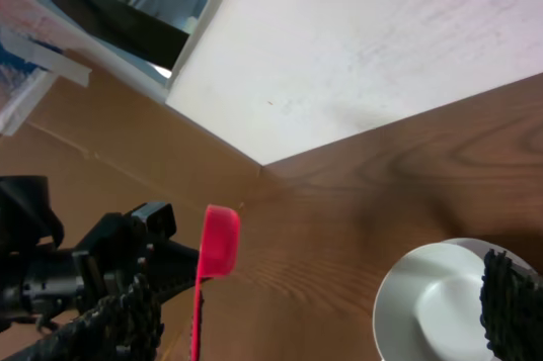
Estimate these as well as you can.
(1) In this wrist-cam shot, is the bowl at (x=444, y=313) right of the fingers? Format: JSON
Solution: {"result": true}
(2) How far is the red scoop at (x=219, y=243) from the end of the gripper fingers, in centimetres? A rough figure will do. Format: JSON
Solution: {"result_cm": 20}
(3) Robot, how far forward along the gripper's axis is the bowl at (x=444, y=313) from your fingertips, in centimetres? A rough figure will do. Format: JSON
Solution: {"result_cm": 15}
